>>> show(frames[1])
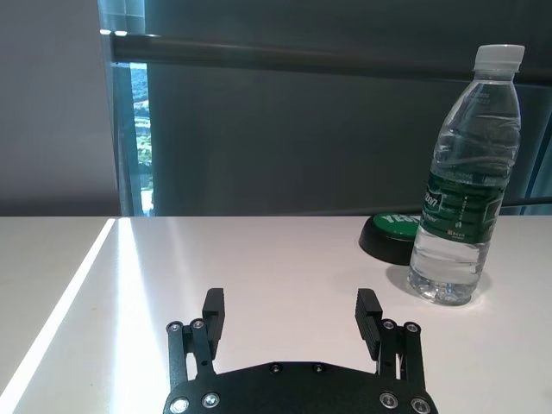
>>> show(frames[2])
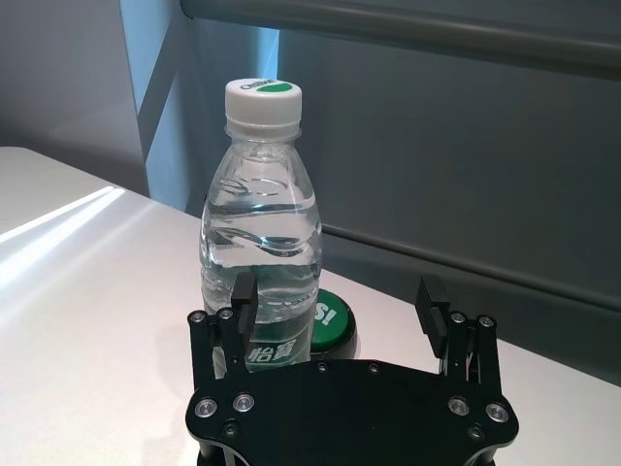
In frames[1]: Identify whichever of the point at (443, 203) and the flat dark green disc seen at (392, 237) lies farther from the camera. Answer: The flat dark green disc seen at (392, 237)
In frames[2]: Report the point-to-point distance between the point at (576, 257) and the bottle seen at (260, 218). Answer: 811 mm
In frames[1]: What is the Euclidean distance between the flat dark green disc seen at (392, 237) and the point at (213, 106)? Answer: 616 mm
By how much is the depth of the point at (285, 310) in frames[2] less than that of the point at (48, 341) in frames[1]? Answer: 68 mm
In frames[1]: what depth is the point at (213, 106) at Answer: 842 mm
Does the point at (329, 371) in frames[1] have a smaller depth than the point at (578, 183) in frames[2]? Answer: Yes
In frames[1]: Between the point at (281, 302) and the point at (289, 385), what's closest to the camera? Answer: The point at (289, 385)
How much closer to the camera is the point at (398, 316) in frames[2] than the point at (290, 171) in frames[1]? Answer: 590 mm
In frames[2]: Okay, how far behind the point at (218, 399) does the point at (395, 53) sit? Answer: 601 mm
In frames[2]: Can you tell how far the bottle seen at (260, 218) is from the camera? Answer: 151 mm
